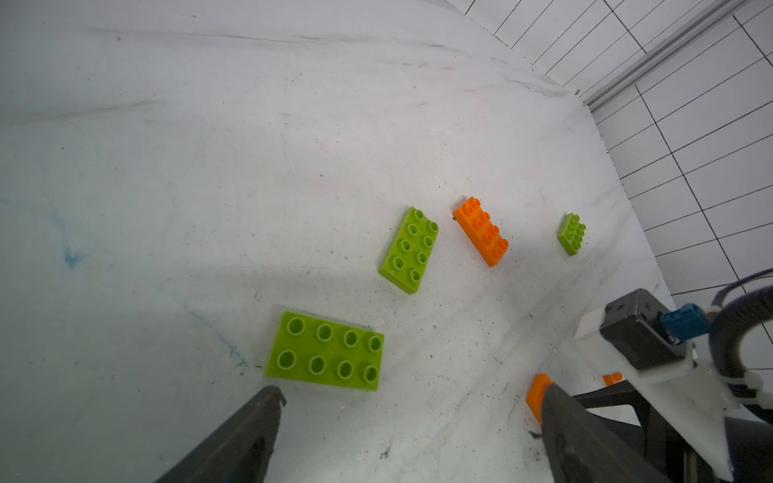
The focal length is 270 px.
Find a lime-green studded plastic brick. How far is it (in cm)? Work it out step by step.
Pixel: (328, 353)
Endpoints: (274, 343), (381, 359)
Apparent size = √((381 − 274)² + (359 − 343)²) = 108 px
Actual size ≈ 6.2 cm
Distance from the camera = focal length × actual size ÷ apparent size = 270 × 6.2 ÷ 108 = 15.5 cm
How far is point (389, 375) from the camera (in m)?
0.18
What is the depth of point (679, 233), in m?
0.58
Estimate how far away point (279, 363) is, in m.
0.13
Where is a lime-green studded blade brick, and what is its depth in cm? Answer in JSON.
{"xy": [573, 230], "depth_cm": 37.1}
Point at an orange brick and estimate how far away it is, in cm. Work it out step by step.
Pixel: (473, 218)
Endpoints: (463, 204), (501, 257)
Apparent size = √((501 − 463)² + (257 − 204)²) = 65 px
Actual size ≈ 6.1 cm
Distance from the camera = focal length × actual size ÷ apparent size = 270 × 6.1 ÷ 65 = 25.3 cm
